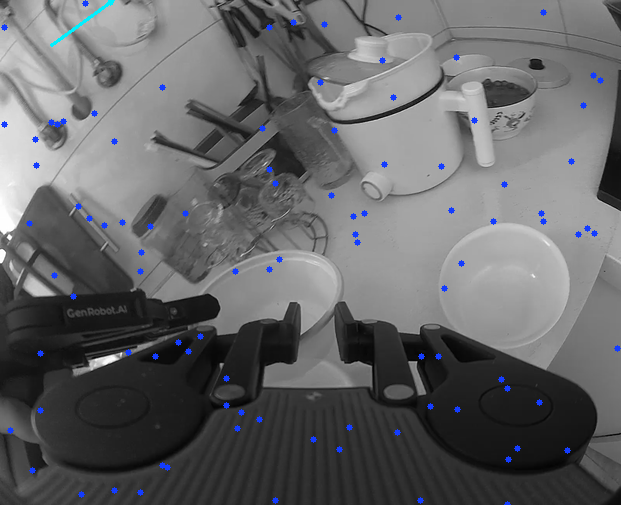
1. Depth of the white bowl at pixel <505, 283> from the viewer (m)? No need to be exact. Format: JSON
{"result_m": 0.23}
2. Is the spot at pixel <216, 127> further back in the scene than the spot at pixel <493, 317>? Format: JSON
{"result": true}
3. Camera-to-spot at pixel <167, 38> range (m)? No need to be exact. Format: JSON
{"result_m": 0.38}
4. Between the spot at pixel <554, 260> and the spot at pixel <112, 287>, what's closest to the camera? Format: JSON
{"result": "spot at pixel <554, 260>"}
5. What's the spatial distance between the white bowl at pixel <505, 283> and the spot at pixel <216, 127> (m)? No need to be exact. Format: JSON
{"result_m": 0.50}
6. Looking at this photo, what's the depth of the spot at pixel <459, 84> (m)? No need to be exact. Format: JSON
{"result_m": 0.37}
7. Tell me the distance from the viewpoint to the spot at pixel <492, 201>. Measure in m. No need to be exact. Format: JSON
{"result_m": 0.30}
